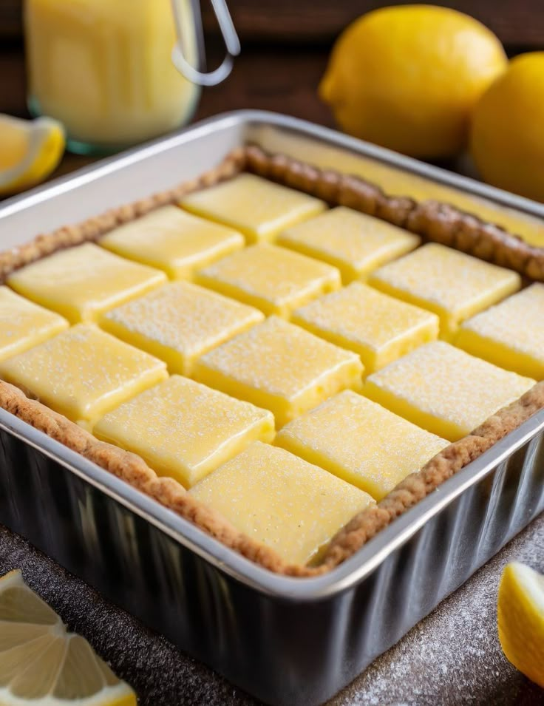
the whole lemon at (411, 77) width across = 6.8cm
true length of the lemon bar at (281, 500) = 4.7cm
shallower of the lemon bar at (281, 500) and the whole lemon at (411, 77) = The lemon bar
